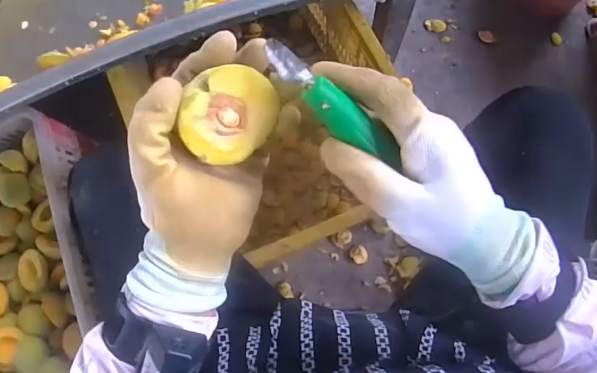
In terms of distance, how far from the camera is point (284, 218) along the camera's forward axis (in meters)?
0.808

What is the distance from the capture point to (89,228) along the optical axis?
0.439 meters

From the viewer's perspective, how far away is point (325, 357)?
359 millimetres

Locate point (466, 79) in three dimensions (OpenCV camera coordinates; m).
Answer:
(0.345, -0.220, 0.900)

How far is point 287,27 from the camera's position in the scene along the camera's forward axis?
0.895 meters

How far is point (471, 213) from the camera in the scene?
244 millimetres

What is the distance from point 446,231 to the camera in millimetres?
245

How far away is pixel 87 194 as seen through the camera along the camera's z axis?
439 millimetres

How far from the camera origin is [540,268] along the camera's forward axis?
249 millimetres

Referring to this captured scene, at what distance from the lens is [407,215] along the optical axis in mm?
244
